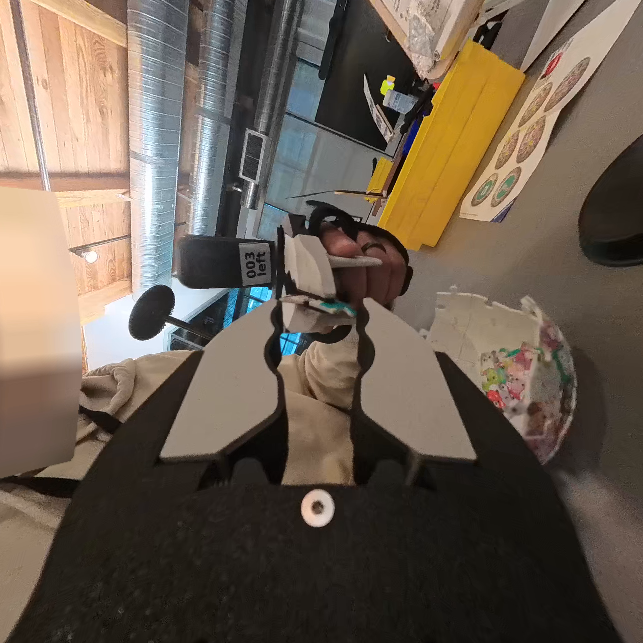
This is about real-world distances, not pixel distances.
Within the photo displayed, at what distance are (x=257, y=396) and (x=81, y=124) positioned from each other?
11.901 ft

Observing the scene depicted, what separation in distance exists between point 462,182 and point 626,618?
0.51 meters

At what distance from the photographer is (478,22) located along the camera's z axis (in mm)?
383

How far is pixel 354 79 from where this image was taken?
3052 mm

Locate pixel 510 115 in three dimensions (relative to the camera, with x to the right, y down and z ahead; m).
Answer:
(0.279, -0.305, 0.399)

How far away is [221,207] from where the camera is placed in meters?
4.60

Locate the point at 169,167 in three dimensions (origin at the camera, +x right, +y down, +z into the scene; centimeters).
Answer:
(-151.1, -152.7, 267.8)

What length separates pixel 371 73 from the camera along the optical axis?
9.815 ft

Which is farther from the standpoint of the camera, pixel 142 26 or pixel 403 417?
pixel 142 26

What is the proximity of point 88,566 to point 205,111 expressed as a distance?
3820 mm

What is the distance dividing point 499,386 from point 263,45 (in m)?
5.51

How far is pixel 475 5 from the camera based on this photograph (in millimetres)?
341

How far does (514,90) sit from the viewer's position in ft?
1.32

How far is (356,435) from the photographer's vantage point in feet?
0.25

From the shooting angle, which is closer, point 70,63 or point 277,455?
point 277,455

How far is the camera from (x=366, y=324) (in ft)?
0.36

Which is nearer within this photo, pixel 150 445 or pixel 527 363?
pixel 150 445

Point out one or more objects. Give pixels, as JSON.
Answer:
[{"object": "printed sheet", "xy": [528, 115]}]
